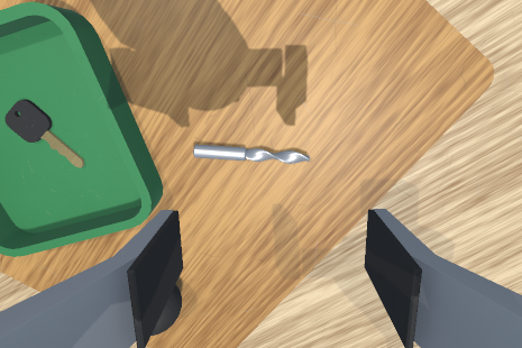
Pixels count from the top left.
the tray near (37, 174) distance (gripper tips) ... 0.204 m
the key from gripper fingertips ... 0.191 m
EE-frame delta to the drill bit ... left by 0.019 m, up by 0.006 m, forward by 0.102 m
